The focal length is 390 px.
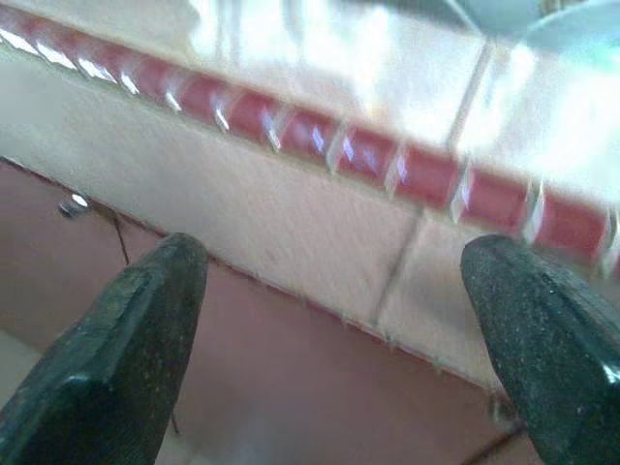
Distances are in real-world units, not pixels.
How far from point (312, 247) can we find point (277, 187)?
0.024 metres

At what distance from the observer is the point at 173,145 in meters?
0.134

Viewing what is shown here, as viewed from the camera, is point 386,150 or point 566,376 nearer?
point 566,376

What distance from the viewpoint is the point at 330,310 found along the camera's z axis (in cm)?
15.1

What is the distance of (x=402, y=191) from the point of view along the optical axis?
0.105m

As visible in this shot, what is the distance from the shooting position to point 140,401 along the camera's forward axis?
64 millimetres

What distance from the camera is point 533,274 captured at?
0.072 meters

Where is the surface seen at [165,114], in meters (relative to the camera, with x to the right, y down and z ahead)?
(-0.046, -0.036, 0.126)

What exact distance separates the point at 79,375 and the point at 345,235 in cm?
8.3

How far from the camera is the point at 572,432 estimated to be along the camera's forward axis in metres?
0.062

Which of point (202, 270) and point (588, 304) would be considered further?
point (202, 270)

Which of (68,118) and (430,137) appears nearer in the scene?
(430,137)

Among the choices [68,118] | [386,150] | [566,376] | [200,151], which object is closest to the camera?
[566,376]

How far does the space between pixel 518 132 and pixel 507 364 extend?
0.074 meters

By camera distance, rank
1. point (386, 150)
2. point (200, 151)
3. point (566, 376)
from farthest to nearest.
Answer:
point (200, 151), point (386, 150), point (566, 376)

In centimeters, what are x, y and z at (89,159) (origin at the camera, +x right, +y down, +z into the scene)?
(-9.1, -2.9, 16.3)

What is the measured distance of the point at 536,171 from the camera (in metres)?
0.107

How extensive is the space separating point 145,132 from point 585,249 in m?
0.135

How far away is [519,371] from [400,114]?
0.078 meters

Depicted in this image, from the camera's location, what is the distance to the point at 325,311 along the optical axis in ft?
0.505

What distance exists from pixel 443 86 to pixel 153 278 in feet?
0.364

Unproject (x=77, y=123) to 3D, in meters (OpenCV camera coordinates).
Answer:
(-0.090, -0.041, 0.152)

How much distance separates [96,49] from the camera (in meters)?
0.133
